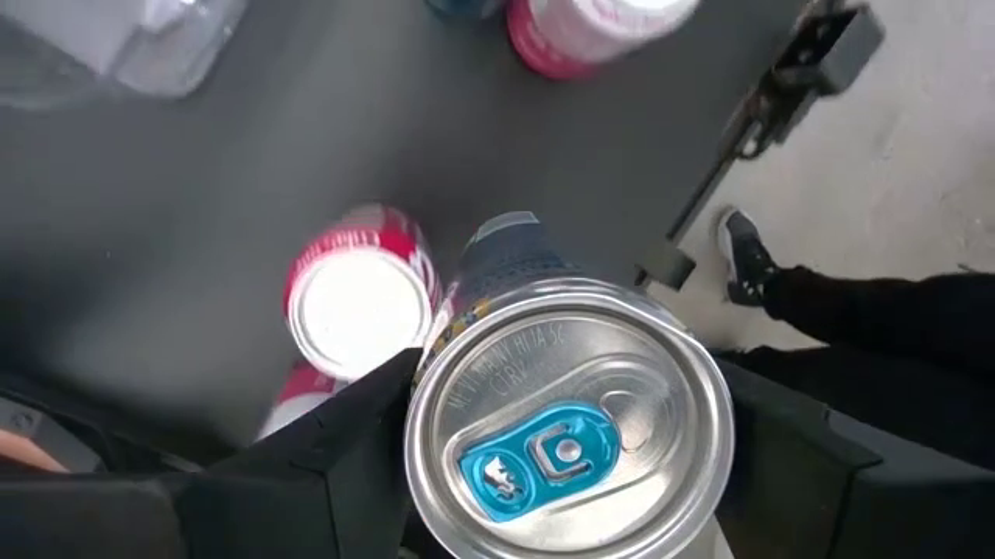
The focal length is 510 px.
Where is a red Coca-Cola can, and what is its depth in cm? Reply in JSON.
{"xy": [364, 292], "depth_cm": 19.0}
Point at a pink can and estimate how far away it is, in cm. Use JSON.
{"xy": [571, 33], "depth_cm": 22.1}
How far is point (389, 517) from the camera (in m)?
0.083
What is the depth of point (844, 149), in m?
1.285
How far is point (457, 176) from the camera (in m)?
0.312
